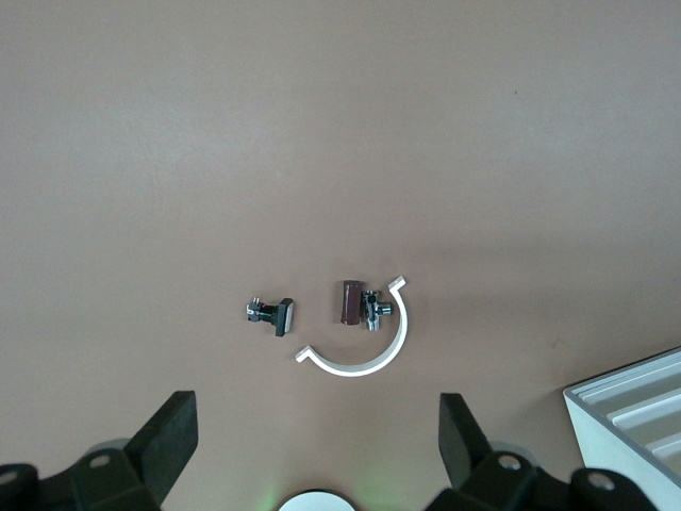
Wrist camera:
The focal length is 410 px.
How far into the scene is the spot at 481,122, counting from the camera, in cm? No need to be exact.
58 cm

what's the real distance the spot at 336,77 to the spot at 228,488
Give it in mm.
652 mm

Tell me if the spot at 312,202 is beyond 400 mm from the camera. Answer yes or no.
yes

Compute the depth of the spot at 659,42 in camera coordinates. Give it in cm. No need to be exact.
57 cm

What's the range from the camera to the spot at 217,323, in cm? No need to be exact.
61 cm

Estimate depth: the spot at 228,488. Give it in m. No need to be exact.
0.66 m

